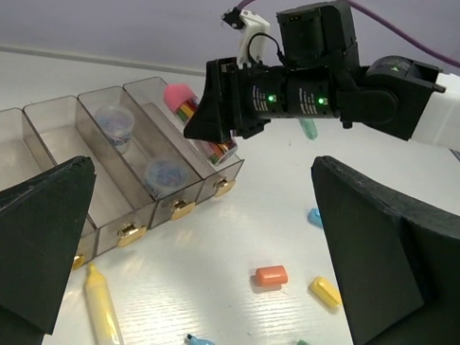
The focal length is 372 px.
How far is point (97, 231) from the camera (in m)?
0.405
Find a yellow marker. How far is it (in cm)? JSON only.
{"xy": [100, 302], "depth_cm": 40.0}
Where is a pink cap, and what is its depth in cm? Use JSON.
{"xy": [180, 94], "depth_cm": 51.0}
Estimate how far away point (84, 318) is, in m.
0.395
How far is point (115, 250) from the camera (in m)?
0.461
